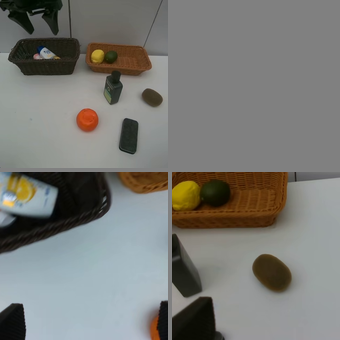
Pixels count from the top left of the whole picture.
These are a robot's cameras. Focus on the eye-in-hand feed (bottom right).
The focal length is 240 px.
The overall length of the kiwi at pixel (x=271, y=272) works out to 8 cm.
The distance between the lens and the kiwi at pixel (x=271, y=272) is 43 cm.
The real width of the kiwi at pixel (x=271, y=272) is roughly 5 cm.
